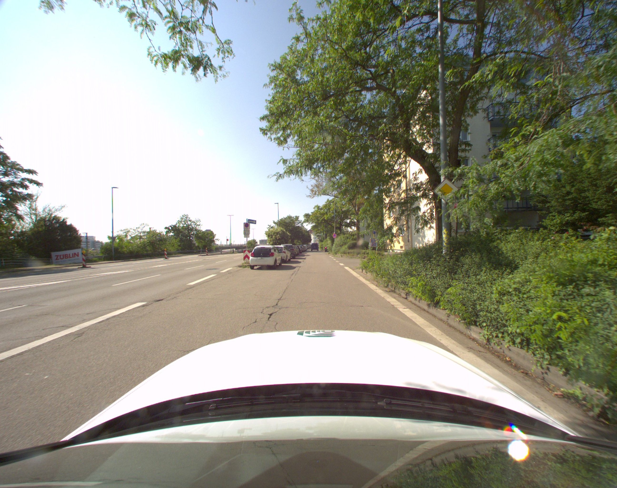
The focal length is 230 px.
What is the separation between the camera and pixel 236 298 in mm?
6722

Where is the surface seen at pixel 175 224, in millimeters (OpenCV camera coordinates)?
(-32941, -4242, 55208)

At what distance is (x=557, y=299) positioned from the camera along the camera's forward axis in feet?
8.28

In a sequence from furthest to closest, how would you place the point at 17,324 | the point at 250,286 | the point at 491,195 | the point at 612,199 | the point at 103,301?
the point at 612,199
the point at 250,286
the point at 103,301
the point at 17,324
the point at 491,195

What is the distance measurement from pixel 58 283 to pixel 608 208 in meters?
28.9

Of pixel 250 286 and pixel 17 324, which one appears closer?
pixel 17 324

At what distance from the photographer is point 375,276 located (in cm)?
839

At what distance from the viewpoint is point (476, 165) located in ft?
9.34

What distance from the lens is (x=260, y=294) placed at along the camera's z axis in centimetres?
705

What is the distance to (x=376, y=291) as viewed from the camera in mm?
7166

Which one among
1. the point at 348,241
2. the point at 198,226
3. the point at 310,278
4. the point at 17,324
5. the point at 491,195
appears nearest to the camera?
the point at 491,195

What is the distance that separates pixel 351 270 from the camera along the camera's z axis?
42.3ft

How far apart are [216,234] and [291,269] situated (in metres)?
70.2

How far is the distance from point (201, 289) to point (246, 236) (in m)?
8.79

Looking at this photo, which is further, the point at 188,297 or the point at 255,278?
the point at 255,278

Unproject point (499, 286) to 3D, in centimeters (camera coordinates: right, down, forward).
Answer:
(280, 65, 346)

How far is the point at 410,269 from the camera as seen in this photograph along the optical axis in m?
6.16

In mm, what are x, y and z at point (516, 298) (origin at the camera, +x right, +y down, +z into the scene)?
(2643, 714, 3001)

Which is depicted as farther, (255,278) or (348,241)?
(348,241)

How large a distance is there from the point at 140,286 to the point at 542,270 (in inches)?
453

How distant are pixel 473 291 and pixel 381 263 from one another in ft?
18.6

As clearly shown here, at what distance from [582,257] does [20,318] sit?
10.1 m

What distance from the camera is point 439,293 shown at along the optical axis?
4.81 metres
